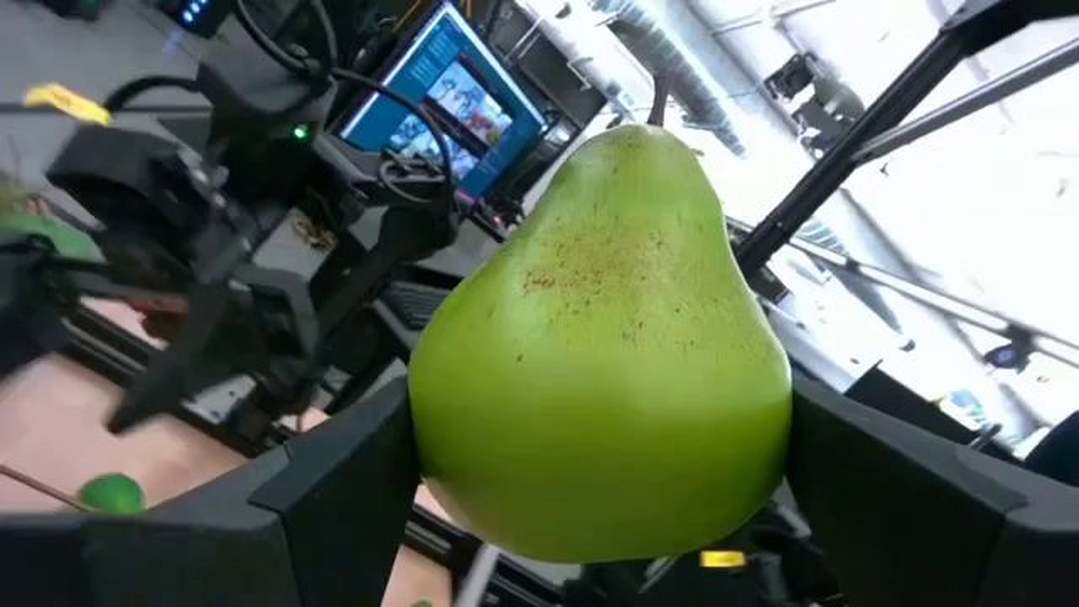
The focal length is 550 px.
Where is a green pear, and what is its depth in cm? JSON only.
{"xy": [601, 371], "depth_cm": 8.3}
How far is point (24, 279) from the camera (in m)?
0.28
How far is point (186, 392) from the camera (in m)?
0.27
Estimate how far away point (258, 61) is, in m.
0.32
